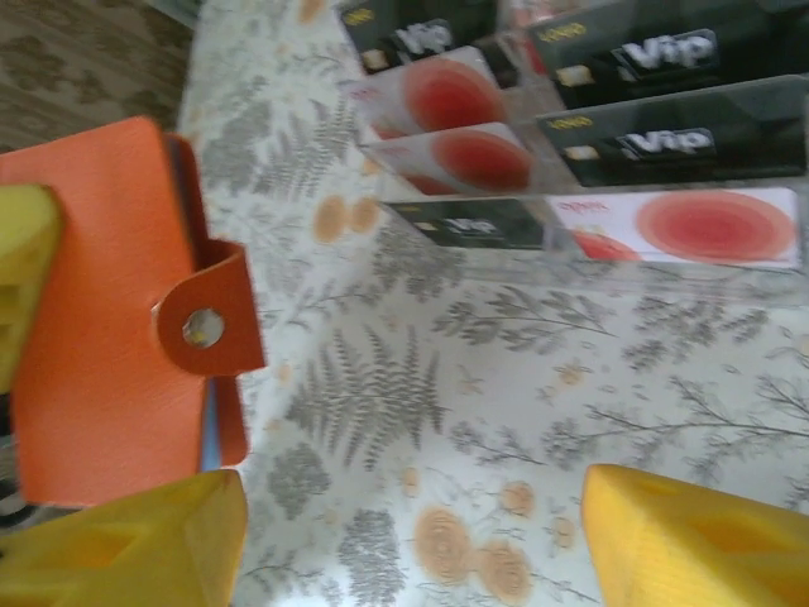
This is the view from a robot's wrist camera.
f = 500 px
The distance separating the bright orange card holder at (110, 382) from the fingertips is 94 millimeters.
